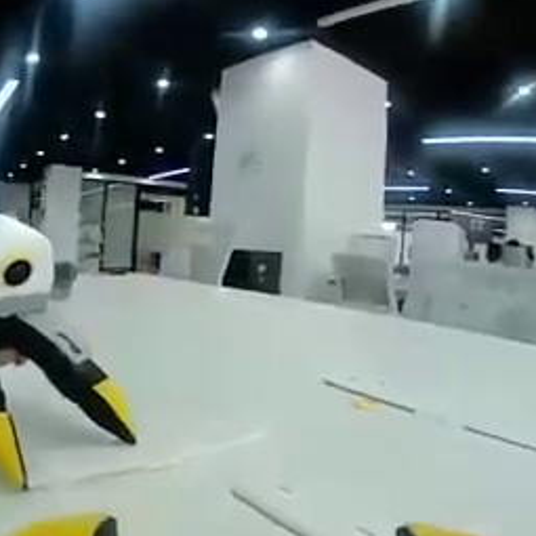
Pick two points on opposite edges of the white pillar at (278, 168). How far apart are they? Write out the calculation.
Actual size ≈ 143.5 cm
Opposite edges: (212, 166), (385, 172)
Size in pixels = √((385 - 212)² + (172 - 166)²) = 173 px
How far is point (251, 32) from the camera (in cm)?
292.1
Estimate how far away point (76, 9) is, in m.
2.501
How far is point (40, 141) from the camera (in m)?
4.456
